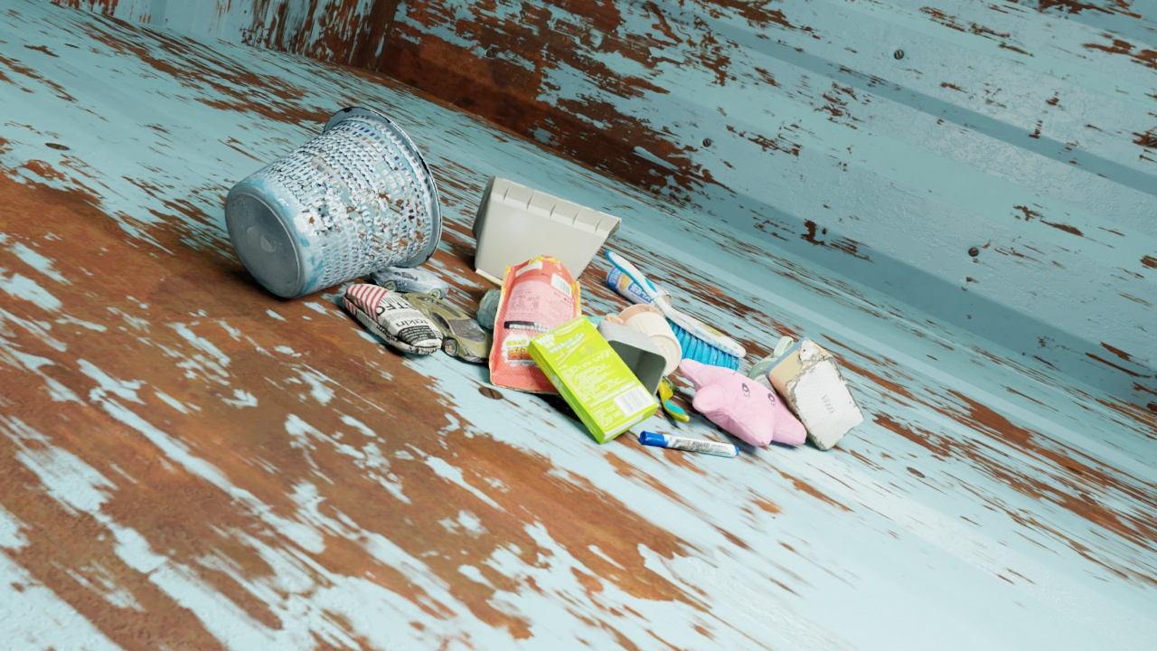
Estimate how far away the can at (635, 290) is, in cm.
159.6
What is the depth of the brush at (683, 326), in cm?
137.3
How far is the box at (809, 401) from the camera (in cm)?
119.2
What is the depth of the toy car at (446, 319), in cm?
108.5
